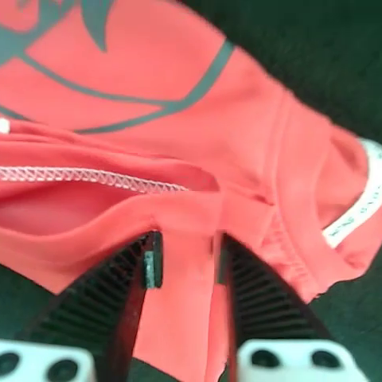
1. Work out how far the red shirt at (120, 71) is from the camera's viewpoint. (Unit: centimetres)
It's roughly 12.9 centimetres from the lens.
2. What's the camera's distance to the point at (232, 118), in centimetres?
About 12.8 centimetres from the camera.
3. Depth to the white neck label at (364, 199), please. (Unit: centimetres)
Roughly 13.3 centimetres.
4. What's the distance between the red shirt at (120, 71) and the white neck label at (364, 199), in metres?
About 0.100 metres apart.
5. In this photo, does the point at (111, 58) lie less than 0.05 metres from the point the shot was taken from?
No.
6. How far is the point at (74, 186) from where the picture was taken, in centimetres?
13.6 centimetres, roughly.
